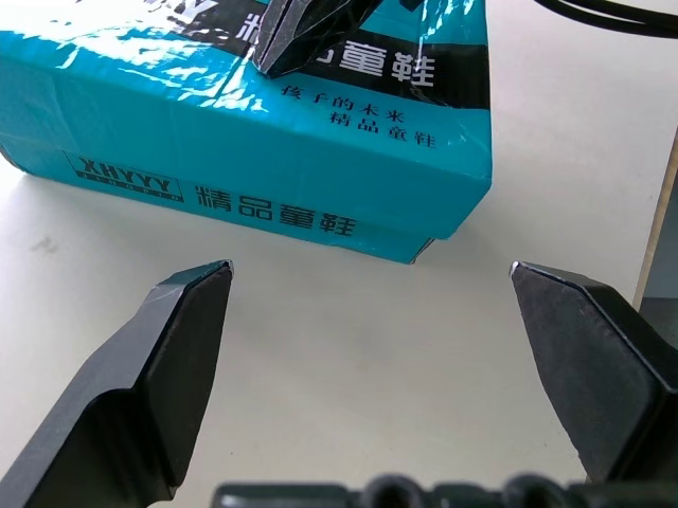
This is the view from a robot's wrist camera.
Hey, which is nearer the camera, the spot at x=20, y=82 or the spot at x=89, y=155? The spot at x=20, y=82
please estimate depth for the shoebox at x=265, y=159 15.4 centimetres
What is the distance between the camera and the spot at x=603, y=373? 6.9 centimetres
how far is it the shoebox at x=265, y=159 to the spot at x=89, y=155 7.9 centimetres
